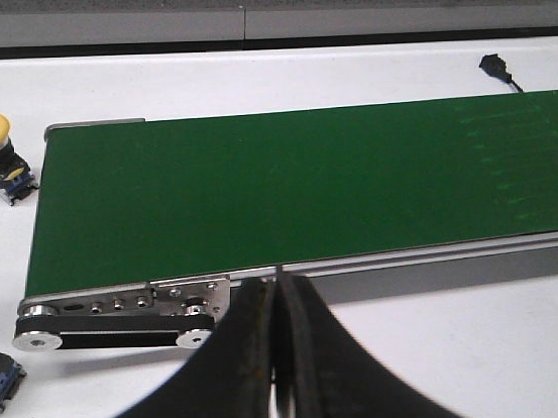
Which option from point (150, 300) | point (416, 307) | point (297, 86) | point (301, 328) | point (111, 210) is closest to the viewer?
point (301, 328)

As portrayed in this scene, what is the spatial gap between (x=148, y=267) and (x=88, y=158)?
112 mm

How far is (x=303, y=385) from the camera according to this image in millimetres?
76

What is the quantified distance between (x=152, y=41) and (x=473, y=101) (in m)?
0.355

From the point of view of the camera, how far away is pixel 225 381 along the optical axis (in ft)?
0.240

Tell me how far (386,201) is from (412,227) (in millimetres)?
28

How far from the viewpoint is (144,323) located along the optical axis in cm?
32.1

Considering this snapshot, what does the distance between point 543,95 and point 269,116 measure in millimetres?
250

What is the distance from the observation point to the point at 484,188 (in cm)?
38.6

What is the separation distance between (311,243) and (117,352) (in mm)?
162

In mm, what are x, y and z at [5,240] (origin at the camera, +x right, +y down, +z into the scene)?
(-227, 26, 412)

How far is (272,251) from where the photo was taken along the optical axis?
0.341 metres

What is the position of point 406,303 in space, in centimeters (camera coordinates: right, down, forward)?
(10.2, 7.5, 40.1)

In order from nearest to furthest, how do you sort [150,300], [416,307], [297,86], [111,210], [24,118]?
1. [150,300]
2. [111,210]
3. [416,307]
4. [24,118]
5. [297,86]

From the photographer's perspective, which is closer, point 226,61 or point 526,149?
point 526,149

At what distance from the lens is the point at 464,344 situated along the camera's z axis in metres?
0.383

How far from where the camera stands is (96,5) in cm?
51.6

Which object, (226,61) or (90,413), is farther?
(226,61)

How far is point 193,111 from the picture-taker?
0.516 meters

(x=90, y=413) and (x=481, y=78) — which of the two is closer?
(x=90, y=413)

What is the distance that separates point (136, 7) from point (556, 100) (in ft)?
1.392

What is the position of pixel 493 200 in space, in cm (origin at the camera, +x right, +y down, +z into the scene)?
(16.2, -0.7, 37.8)

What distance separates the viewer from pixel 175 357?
0.364 m
